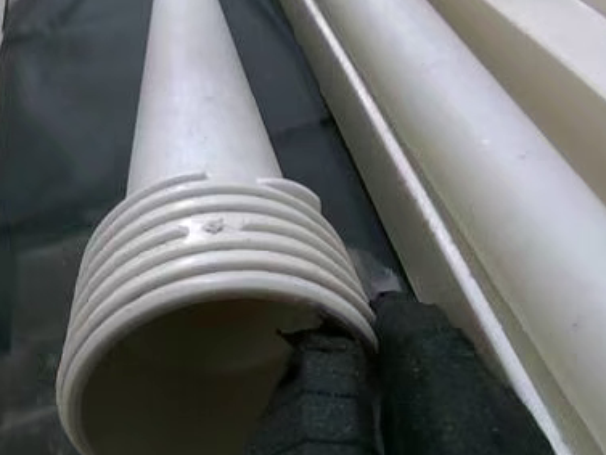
* **distance from camera to the spot at pixel (20, 118):** 27 cm
* **the spot at pixel (94, 102)/the spot at pixel (333, 20) farther from lens:** the spot at pixel (94, 102)
* **the spot at pixel (21, 61) depth value:** 32 cm
* **camera depth of the spot at pixel (81, 434):** 10 cm
* **the spot at pixel (81, 434)–the spot at pixel (457, 111) distance:** 9 cm
* **point-to-point distance the spot at pixel (20, 118)–the spot at pixel (333, 20):** 14 cm
